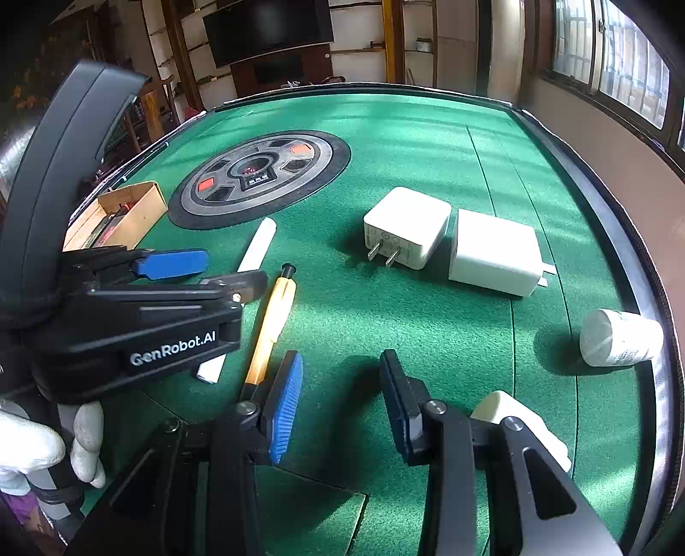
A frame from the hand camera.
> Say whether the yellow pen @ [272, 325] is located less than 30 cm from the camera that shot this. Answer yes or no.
Yes.
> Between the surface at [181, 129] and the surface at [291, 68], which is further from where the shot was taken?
The surface at [291, 68].
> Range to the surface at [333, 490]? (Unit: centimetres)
About 9.2 cm.
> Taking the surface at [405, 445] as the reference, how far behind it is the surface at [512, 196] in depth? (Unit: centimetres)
About 13.8 cm.
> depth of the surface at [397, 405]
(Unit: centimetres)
About 8.1 cm.
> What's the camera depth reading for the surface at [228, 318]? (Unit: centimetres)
About 9.1 cm.
